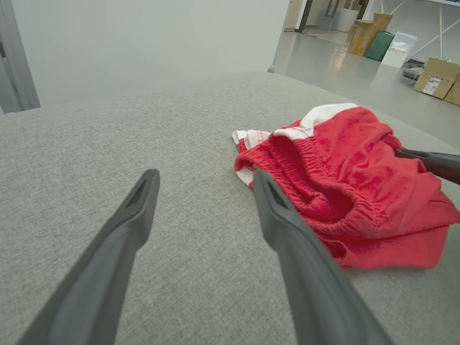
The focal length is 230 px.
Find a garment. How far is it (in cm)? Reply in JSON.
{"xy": [352, 181], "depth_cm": 17.9}
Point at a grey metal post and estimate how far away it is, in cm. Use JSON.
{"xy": [3, 57], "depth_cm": 45.5}
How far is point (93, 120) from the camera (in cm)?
27.1
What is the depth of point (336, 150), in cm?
19.9
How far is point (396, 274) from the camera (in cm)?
16.4
